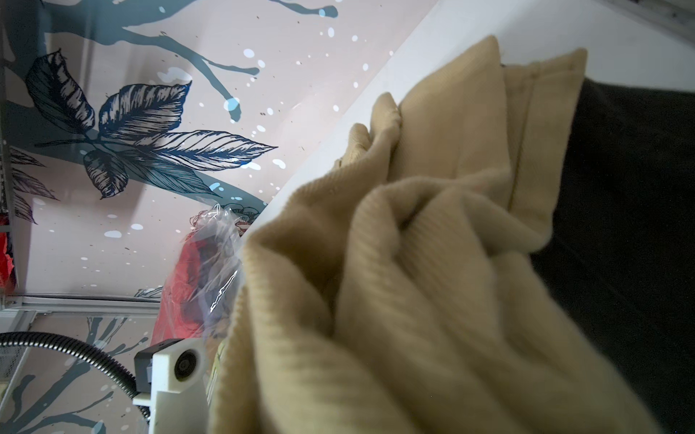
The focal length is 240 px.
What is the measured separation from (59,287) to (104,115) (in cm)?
62.3

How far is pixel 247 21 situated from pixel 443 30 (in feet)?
0.858

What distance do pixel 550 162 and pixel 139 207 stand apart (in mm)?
706

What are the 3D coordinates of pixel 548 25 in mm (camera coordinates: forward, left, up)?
(208, -170, 151)

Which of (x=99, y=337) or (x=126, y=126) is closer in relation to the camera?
(x=126, y=126)

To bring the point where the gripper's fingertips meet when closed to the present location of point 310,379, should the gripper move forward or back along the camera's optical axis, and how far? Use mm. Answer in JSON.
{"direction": "back", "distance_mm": 45}

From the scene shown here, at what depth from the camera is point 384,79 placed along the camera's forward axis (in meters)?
0.352

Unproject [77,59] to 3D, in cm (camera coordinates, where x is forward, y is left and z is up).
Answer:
(33.0, 36.9, 19.6)

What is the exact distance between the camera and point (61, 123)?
1.266ft

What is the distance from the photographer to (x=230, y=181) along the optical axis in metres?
0.533

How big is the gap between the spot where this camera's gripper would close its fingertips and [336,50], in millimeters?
403

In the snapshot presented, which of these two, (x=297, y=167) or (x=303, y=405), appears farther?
(x=297, y=167)

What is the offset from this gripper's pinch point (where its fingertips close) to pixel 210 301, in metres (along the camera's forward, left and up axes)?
(0.356, 0.257, -0.099)

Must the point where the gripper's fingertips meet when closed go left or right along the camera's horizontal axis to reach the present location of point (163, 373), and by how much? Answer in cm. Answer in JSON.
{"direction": "left", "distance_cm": 14.4}

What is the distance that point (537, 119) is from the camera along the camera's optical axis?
12.1 cm

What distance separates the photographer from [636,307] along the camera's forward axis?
10.0 centimetres

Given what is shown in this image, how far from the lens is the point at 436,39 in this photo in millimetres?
297

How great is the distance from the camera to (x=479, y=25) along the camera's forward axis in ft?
0.845

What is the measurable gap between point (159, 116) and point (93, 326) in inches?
28.97

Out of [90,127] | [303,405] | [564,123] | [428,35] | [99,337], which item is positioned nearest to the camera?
[303,405]

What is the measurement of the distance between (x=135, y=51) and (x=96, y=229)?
0.441 meters

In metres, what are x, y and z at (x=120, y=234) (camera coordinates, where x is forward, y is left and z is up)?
(0.590, 0.553, -0.045)

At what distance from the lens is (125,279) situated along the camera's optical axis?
727mm

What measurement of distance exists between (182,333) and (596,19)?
0.672 meters

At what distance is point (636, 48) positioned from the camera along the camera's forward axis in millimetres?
164

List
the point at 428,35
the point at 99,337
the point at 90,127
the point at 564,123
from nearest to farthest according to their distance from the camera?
the point at 564,123 → the point at 428,35 → the point at 90,127 → the point at 99,337

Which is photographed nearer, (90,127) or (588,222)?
(588,222)
